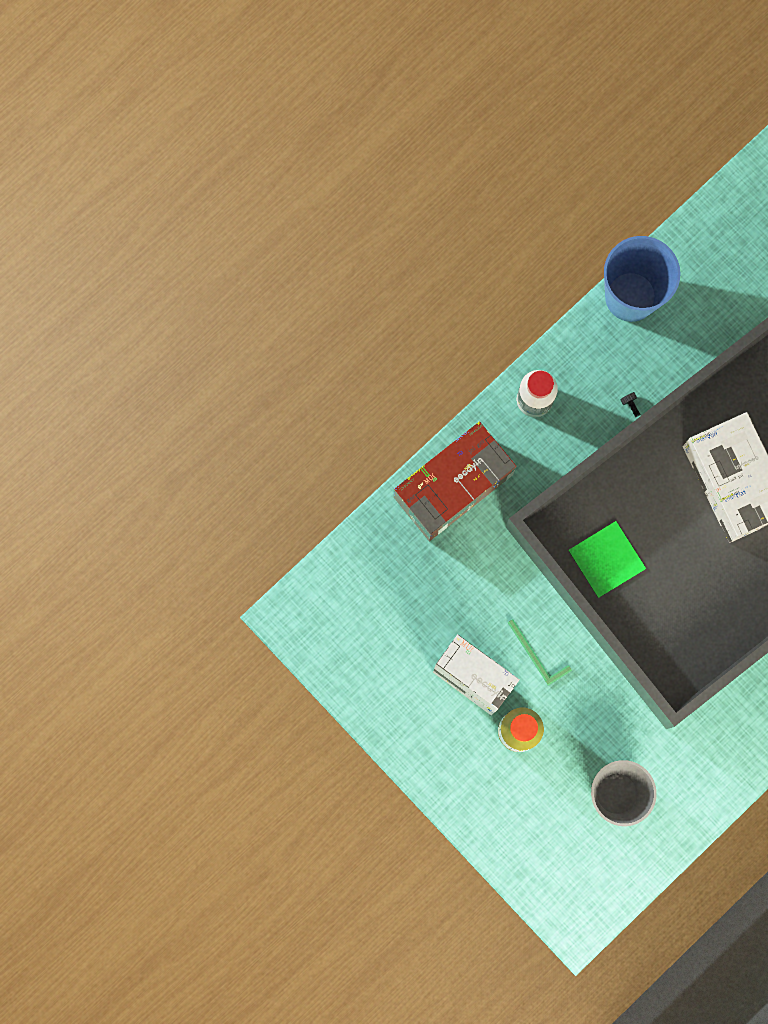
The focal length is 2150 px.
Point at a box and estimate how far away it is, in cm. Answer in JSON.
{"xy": [454, 481], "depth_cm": 246.4}
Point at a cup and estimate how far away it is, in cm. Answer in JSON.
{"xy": [623, 793], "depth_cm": 248.1}
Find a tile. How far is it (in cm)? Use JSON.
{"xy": [607, 559], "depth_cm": 251.6}
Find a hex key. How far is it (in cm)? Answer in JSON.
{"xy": [535, 658], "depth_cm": 250.0}
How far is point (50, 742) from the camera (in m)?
3.35
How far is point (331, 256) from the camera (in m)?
3.46
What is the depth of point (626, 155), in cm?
348.3
